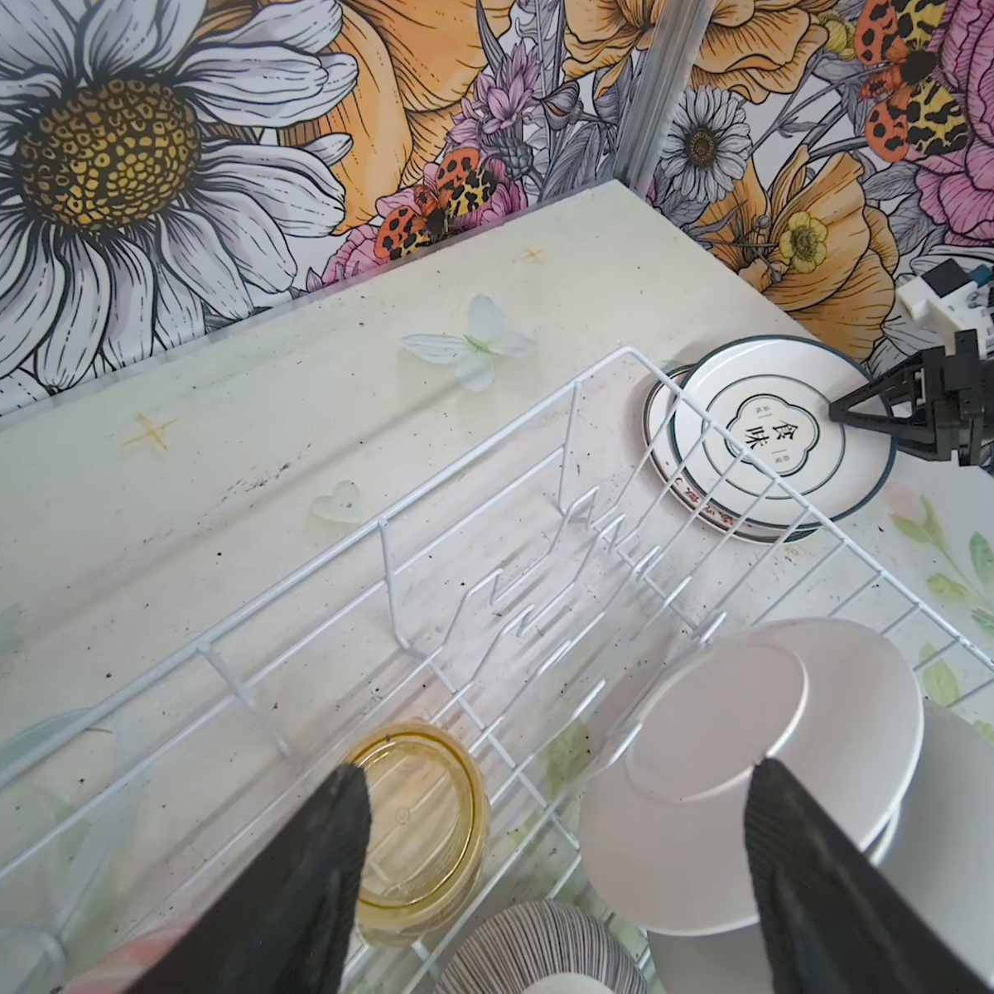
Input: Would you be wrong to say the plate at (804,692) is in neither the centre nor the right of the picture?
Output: Yes.
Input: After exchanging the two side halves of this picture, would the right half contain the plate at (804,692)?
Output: No.
